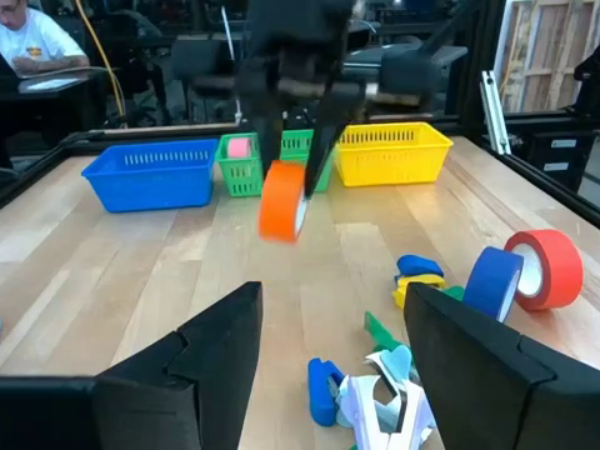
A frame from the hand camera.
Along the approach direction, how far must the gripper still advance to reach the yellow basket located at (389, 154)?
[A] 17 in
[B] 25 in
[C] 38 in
[A]
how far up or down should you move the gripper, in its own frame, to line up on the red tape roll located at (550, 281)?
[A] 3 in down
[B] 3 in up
[A]
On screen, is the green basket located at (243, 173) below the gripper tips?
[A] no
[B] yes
[A]
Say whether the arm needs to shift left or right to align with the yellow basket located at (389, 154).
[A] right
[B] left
[A]
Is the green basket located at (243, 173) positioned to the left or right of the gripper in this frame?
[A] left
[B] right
[A]
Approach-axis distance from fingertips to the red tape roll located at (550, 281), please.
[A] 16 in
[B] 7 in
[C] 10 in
[B]
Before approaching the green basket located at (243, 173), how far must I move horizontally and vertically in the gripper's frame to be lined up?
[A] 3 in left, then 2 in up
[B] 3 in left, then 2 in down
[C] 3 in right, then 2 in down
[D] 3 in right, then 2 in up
[B]
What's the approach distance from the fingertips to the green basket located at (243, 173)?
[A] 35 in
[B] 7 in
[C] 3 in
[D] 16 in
[D]
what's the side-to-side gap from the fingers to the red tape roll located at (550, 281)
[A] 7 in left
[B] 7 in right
[B]
